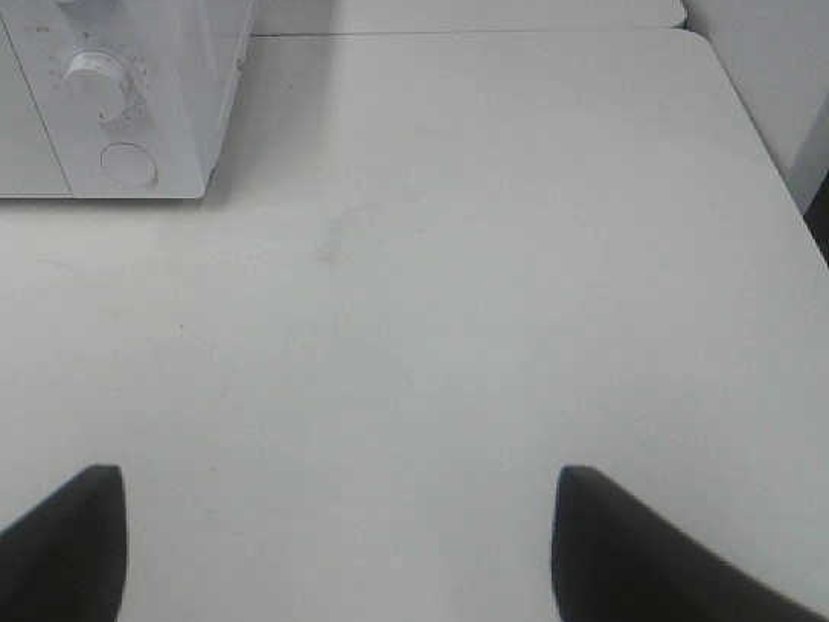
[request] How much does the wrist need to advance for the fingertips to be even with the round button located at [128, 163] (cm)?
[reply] The round button located at [128, 163] is 41.0 centimetres ahead.
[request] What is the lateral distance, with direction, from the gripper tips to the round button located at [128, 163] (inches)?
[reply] 5.2 inches left, more or less.
